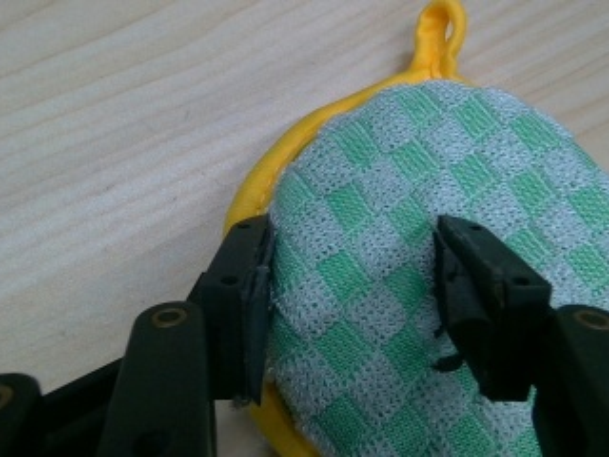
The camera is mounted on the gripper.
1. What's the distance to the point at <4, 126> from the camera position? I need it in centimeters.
The depth is 12.3cm.
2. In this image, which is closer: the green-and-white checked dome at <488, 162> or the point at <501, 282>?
I'd say the point at <501, 282>.
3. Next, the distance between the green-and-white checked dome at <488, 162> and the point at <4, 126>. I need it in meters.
Close to 0.138m.
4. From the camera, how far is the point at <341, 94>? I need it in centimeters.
13.8cm or so.
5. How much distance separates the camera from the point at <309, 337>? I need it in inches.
It's 3.7in away.
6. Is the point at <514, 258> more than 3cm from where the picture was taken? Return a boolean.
true
